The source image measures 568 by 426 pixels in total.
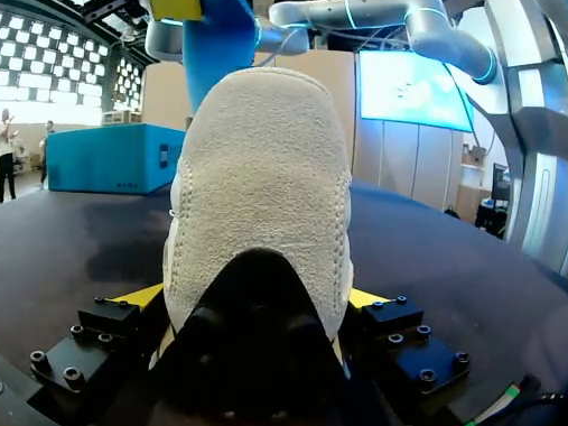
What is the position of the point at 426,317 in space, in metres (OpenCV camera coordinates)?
(0.105, 0.076, 0.137)

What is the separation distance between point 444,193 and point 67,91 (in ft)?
24.609

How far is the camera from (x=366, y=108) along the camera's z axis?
72.21 inches

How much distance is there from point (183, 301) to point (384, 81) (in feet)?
7.214

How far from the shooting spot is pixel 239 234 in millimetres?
80

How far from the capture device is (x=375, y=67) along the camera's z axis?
1707 millimetres

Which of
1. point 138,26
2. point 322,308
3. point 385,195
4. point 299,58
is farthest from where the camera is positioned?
point 138,26

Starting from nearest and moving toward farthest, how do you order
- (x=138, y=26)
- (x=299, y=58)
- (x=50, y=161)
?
(x=50, y=161)
(x=299, y=58)
(x=138, y=26)

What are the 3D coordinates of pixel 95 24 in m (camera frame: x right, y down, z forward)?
(-4.368, -4.565, 2.886)

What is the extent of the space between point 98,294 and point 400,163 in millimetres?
2620

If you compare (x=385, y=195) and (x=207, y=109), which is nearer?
(x=207, y=109)

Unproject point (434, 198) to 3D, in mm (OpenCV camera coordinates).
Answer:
(1772, -130, 2374)

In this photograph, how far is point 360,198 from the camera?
0.531 m

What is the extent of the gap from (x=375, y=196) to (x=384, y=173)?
6.412ft

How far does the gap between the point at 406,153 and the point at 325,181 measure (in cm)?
259.1

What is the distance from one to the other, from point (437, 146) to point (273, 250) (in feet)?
9.365

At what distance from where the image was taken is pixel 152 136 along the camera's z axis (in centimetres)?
40.5

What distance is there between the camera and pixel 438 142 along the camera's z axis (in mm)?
2188

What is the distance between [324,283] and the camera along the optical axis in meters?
0.082

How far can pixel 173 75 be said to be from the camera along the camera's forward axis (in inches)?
82.70

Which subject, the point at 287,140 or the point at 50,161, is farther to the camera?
the point at 50,161

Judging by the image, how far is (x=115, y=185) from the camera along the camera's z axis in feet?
1.268
